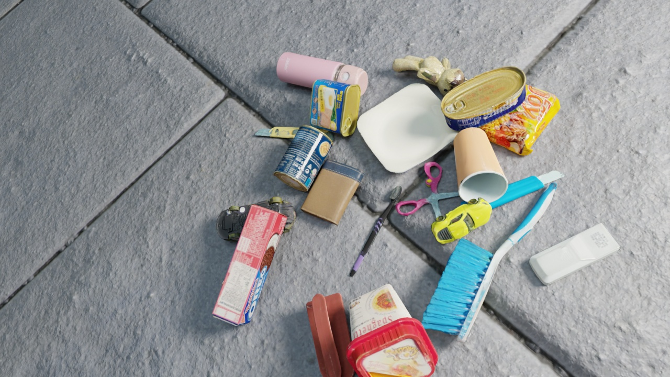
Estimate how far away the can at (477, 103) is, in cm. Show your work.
Opposite edges: (443, 114), (525, 76)
Actual span parallel to the image plane ≈ 16.0 cm
Span in the image = sqrt((525 - 443)^2 + (114 - 76)^2) = 90 px
Focal length ≈ 480 px
Distance from the camera = focal length * actual span / span in the image = 480 * 16.0 / 90 = 85.3 cm
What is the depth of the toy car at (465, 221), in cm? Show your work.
Opposite edges: (434, 236), (491, 205)
Actual span parallel to the image plane ≈ 10.7 cm
Span in the image = sqrt((491 - 434)^2 + (236 - 205)^2) = 65 px
Distance from the camera = focal length * actual span / span in the image = 480 * 10.7 / 65 = 79.0 cm
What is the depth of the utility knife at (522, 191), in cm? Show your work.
Opposite edges: (490, 203), (562, 173)
Actual span parallel to the image plane ≈ 13.1 cm
Span in the image = sqrt((562 - 490)^2 + (203 - 173)^2) = 78 px
Distance from the camera = focal length * actual span / span in the image = 480 * 13.1 / 78 = 80.6 cm
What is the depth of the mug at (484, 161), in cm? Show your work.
Opposite edges: (480, 128), (487, 202)
Actual span parallel to the image plane ≈ 12.6 cm
Span in the image = sqrt((487 - 480)^2 + (202 - 128)^2) = 74 px
Distance from the camera = focal length * actual span / span in the image = 480 * 12.6 / 74 = 81.7 cm
